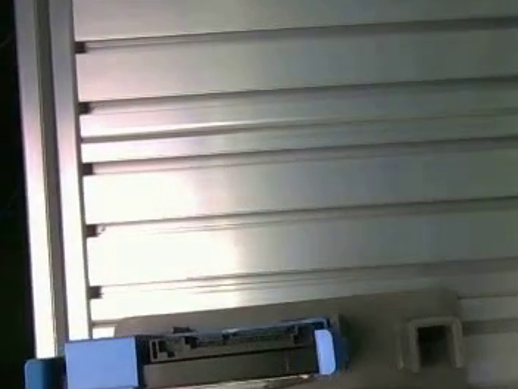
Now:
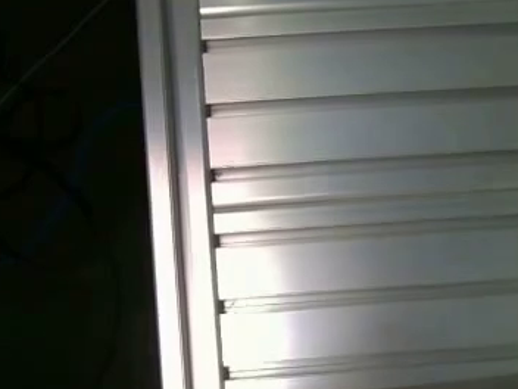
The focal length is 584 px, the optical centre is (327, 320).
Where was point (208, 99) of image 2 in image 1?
[77, 37]
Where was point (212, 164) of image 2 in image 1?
[81, 97]
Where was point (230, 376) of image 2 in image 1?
[98, 296]
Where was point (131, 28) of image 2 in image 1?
hidden
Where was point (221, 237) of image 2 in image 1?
[90, 167]
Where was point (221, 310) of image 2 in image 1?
[90, 234]
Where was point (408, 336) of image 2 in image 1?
[264, 259]
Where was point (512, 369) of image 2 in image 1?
[363, 289]
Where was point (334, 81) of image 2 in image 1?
[196, 20]
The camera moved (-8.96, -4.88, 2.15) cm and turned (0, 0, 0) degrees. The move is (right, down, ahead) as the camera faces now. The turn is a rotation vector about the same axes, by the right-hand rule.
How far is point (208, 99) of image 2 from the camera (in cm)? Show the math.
Same point in image 1: (77, 37)
Lens distortion: small
With the camera's turn undone = (77, 37) rotated by (0, 0, 0) degrees = (77, 37)
Disparity in x = 77 - 208 = -131 px
Pixels from centre = 77 - 327 = -250 px
Depth = (focal length * move right - pixels from centre * move ahead) / disparity = (584 * (-8.96) - (-250) * 2.15) / (-131) = (-5232.64 - (-537.5)) / (-131) = -4695.14 / (-131) = 35.8 cm
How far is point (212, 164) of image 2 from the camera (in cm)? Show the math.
Same point in image 1: (81, 97)
Lens distortion: small
With the camera's turn undone = (81, 97) rotated by (0, 0, 0) degrees = (81, 97)
Disparity in x = 81 - 212 = -131 px
Pixels from centre = 81 - 327 = -246 px
Depth = (focal length * move right - pixels from centre * move ahead) / disparity = (584 * (-8.96) - (-246) * 2.15) / (-131) = (-5232.64 - (-528.9)) / (-131) = -4703.74 / (-131) = 35.9 cm
